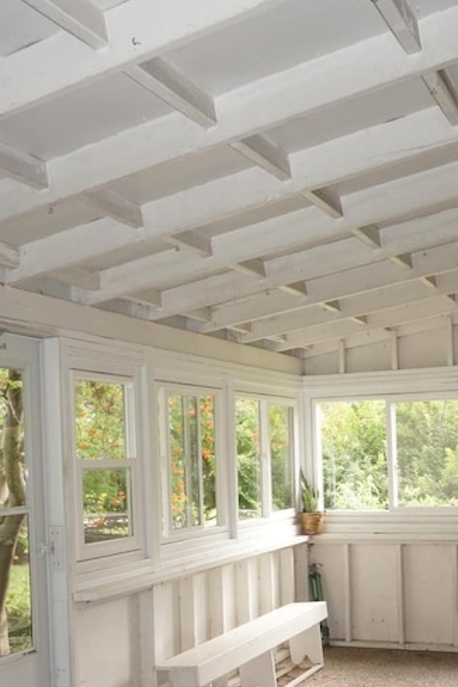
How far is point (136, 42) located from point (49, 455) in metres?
2.51

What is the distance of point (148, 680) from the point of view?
5090mm

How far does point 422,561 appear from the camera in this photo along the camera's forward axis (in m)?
7.15

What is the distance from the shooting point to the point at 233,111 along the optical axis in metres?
3.08

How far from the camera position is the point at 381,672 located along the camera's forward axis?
6.35 metres

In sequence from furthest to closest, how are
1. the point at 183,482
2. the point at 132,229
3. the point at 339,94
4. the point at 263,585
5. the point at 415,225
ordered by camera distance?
the point at 263,585 → the point at 183,482 → the point at 415,225 → the point at 132,229 → the point at 339,94

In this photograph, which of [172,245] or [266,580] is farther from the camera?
[266,580]

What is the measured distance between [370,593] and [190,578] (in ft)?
7.16

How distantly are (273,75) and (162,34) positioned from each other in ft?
2.18

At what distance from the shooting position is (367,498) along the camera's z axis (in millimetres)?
7468

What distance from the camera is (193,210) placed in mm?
3882

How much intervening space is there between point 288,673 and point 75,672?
243cm

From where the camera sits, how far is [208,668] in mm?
4942

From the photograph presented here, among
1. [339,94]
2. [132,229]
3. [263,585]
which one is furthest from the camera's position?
[263,585]

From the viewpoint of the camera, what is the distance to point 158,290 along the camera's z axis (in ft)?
17.0

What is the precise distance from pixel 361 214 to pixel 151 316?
1552 mm

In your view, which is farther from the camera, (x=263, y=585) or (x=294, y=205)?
(x=263, y=585)

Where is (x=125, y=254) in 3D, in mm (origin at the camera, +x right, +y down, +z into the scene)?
(-499, -420, 4489)

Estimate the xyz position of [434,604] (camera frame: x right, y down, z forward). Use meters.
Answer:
(1.61, 2.04, 7.09)

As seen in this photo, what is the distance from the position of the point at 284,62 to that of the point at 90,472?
2561 mm

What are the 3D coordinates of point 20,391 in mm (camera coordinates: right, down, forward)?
(-1011, 233, 4422)

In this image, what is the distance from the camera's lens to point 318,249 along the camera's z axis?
5080 millimetres
